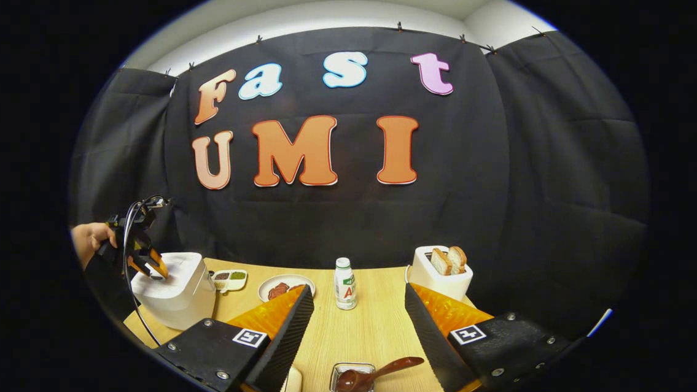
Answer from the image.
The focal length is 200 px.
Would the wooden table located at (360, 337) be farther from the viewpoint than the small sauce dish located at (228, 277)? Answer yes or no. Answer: No
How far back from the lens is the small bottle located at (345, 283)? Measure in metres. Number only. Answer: 0.460
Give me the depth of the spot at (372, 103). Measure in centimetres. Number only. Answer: 66.8
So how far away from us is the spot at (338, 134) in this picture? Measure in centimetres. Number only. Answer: 70.1
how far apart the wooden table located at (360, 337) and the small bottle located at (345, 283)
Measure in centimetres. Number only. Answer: 17.3
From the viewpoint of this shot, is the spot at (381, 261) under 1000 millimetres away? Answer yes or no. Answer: Yes
